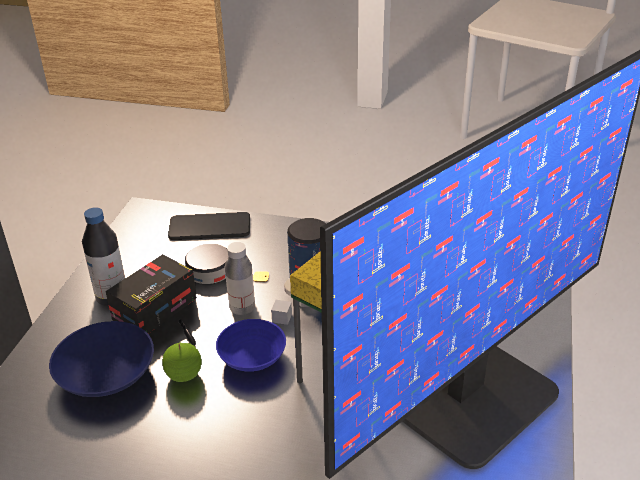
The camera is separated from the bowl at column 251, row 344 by 129 cm.
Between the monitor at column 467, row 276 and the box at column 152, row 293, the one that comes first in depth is the monitor.
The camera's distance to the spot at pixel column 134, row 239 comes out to 154 cm.
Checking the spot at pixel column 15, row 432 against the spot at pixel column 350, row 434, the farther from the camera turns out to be the spot at pixel column 15, row 432.
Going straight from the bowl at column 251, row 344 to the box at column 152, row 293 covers 18 cm.
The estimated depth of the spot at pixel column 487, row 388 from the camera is 120 cm.
